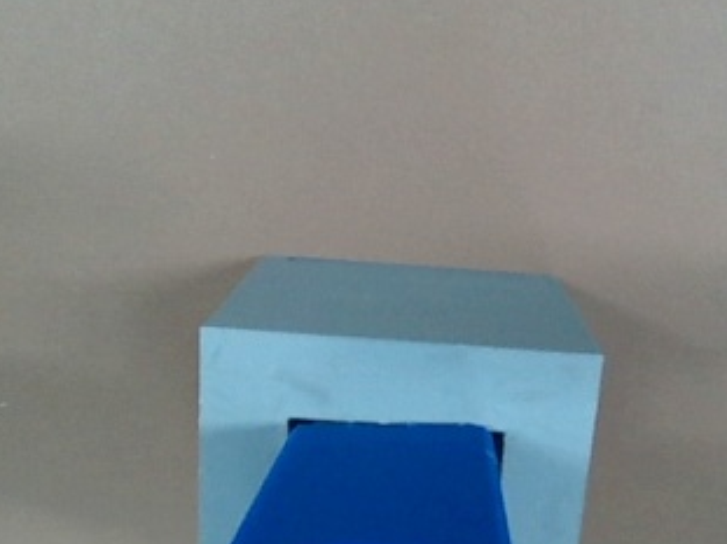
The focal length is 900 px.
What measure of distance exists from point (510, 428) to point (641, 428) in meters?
0.10

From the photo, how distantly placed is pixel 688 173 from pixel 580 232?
0.04 meters

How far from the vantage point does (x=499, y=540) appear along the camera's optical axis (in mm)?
142

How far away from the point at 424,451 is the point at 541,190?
0.371ft

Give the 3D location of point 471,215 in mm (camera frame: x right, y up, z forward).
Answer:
(33, 17, 271)

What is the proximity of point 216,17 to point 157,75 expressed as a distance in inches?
0.94

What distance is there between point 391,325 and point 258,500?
0.206 feet

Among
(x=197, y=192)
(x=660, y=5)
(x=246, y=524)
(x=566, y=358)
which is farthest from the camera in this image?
(x=197, y=192)

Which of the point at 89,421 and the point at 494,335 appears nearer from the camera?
the point at 494,335

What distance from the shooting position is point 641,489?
287mm

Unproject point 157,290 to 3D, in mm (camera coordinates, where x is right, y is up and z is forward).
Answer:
(-62, -6, 282)

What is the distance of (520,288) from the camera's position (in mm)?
253

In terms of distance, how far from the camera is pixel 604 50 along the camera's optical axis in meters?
0.26

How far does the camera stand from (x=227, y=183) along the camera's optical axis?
10.77 inches

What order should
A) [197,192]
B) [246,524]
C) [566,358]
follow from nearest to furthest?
[246,524]
[566,358]
[197,192]

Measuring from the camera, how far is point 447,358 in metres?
0.20

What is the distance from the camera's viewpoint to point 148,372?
11.36 inches

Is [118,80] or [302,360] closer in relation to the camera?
[302,360]

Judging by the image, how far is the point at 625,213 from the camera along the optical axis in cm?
26.8

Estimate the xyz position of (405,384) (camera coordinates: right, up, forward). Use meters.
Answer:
(0.010, -0.025, 0.199)

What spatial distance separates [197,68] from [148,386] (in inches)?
3.91

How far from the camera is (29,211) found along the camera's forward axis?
279mm

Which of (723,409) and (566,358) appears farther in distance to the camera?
(723,409)
